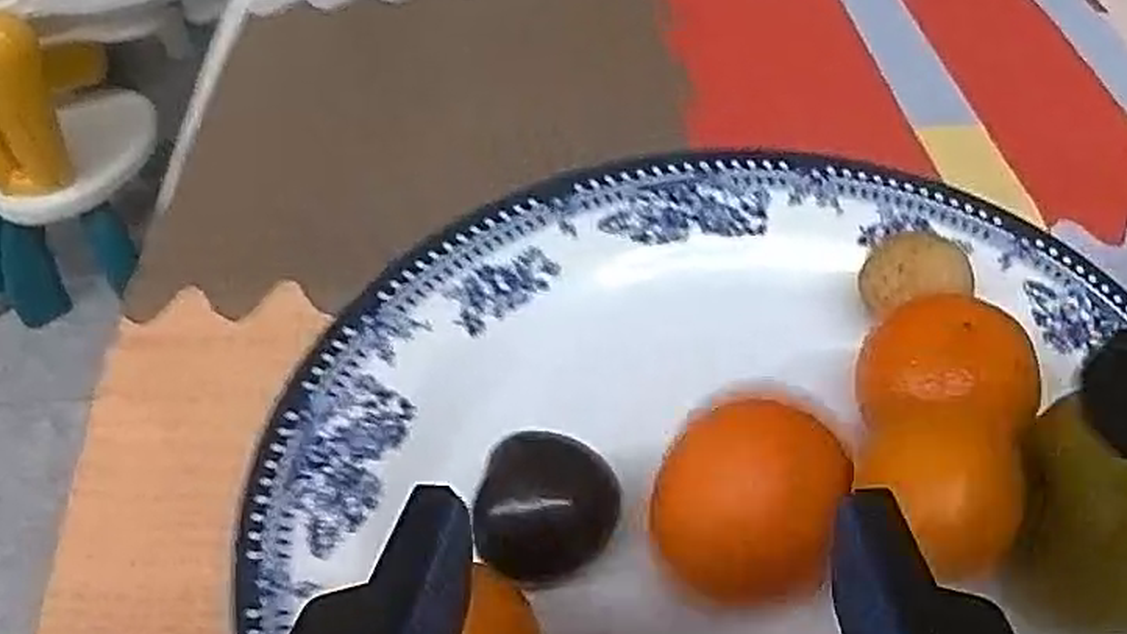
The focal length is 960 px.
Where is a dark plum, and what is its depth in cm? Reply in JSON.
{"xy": [547, 505], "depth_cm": 17.2}
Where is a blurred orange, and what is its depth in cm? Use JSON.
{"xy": [753, 497], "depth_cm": 16.0}
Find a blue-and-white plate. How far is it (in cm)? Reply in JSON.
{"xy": [351, 442], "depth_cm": 19.7}
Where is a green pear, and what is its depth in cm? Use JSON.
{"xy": [1124, 536], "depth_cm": 14.6}
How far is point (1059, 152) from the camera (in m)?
0.29
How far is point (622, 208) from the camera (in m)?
0.25
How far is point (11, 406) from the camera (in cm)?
108.9
